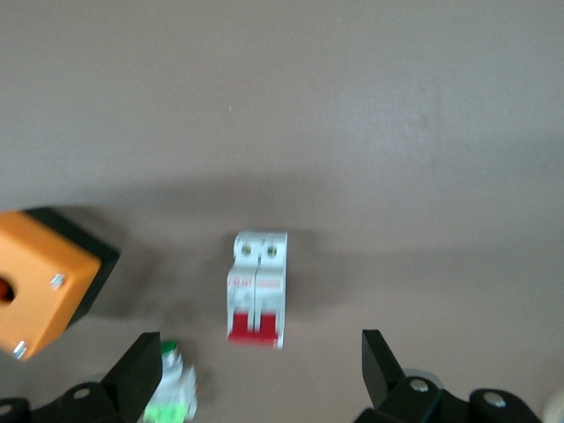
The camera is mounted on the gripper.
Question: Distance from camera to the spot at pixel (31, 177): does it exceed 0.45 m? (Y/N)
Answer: N

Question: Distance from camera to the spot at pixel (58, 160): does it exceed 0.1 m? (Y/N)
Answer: Y

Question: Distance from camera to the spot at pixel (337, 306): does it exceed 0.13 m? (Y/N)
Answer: Y

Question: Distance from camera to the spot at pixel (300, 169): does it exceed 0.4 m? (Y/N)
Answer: N

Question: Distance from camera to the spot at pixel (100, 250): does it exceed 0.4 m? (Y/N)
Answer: N

